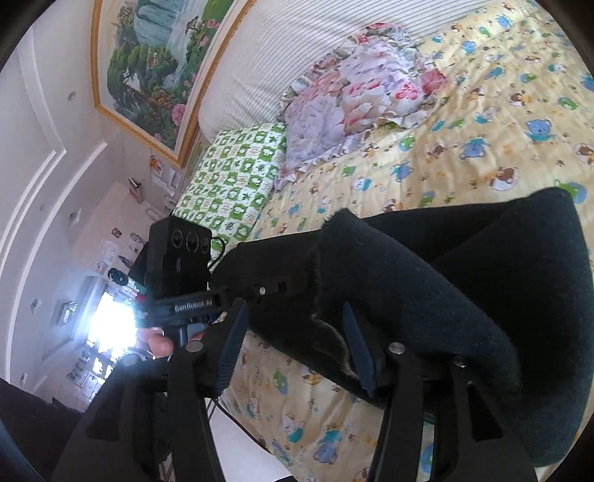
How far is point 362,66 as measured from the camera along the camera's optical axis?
32.3 cm

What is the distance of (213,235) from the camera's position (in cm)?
56.6

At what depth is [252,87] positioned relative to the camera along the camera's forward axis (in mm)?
563

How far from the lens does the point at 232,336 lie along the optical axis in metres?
0.09

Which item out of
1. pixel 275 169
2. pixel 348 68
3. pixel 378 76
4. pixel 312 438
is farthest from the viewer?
pixel 275 169

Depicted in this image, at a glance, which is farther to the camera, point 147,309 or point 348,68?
point 348,68

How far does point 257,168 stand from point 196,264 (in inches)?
16.60

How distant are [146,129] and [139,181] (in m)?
1.19

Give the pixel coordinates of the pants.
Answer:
[463, 297]

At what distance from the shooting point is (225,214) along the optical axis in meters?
0.58

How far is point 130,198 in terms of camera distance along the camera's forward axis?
248.5 cm

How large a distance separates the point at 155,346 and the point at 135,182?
9.290ft

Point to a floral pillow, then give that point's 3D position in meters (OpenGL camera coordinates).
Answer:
(352, 111), at (0.104, 0.240, -0.353)

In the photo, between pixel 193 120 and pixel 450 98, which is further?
pixel 193 120

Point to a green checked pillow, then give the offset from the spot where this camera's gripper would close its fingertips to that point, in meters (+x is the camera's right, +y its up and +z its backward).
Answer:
(230, 185), offset (-0.181, 0.201, -0.481)

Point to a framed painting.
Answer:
[156, 67]

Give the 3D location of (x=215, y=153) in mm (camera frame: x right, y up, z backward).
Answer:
(-263, 304, -686)

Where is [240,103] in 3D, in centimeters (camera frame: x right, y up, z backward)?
(-17.7, 46.2, -62.9)

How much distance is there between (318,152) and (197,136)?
1099mm

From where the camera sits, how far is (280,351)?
0.776ft

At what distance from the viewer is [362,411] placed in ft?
0.42

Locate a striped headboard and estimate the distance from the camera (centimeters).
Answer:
(278, 56), 44.6 centimeters
